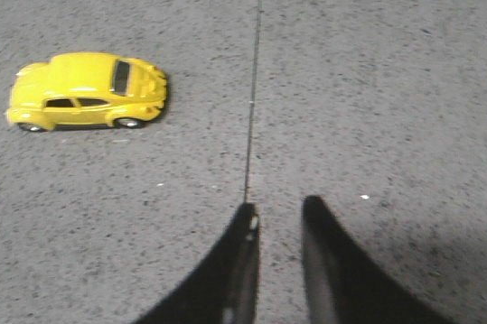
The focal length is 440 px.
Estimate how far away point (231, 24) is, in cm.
34.1
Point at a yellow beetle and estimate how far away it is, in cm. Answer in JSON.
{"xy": [83, 88], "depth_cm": 28.3}
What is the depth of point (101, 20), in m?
0.356
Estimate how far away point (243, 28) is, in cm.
33.9
